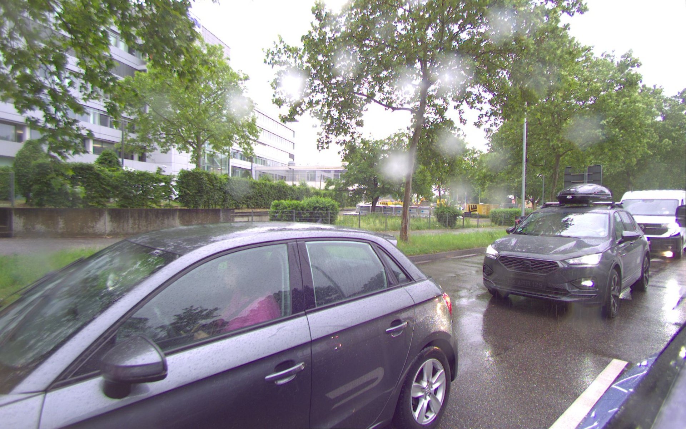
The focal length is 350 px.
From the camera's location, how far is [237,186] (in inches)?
833

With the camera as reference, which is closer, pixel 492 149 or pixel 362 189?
pixel 492 149

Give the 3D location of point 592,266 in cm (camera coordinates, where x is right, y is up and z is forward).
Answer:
(353, -75, 493)

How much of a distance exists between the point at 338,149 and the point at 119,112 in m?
8.49

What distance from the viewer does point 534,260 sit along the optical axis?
5.31 meters

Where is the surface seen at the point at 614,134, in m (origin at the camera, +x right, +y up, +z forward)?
(15.09, 3.99, 19.37)

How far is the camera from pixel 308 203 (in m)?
22.3

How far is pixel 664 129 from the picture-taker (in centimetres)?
3507

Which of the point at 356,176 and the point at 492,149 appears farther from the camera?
the point at 356,176

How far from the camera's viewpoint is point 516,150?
76.3ft

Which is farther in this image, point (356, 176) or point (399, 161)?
point (356, 176)

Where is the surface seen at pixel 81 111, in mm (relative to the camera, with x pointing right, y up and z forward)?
(-5571, 2060, 7693)

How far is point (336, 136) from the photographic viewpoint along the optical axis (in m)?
15.0

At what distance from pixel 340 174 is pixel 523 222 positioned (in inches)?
1161

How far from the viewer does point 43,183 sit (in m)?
13.7

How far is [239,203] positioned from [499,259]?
18.3m

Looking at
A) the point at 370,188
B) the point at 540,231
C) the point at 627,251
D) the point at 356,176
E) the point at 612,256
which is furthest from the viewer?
the point at 370,188

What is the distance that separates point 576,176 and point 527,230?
28.1 metres

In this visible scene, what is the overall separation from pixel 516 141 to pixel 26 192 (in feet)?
88.7

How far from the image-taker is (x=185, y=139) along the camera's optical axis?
30.6m

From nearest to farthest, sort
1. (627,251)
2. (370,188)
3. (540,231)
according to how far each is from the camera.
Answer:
(627,251) → (540,231) → (370,188)

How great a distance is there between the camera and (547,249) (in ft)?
17.3

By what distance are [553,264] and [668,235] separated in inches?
420
